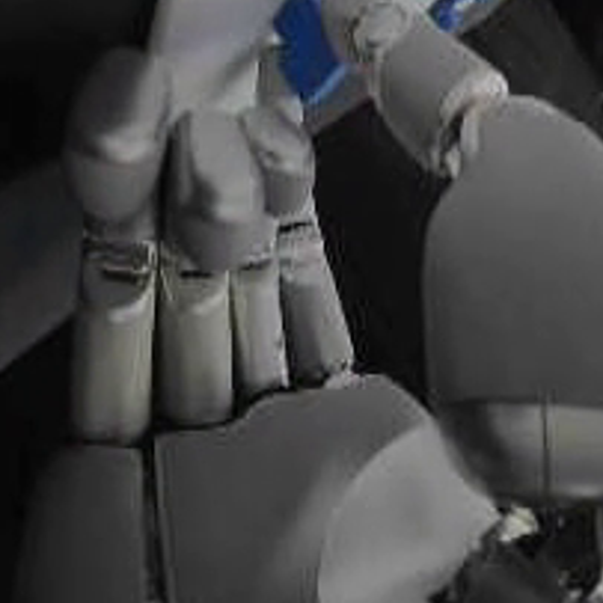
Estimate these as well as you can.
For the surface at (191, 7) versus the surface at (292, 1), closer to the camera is the surface at (191, 7).
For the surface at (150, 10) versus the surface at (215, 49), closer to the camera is the surface at (150, 10).
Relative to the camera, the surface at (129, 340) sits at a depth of 0.083 meters.
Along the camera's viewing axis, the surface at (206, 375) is 0.092 meters out.
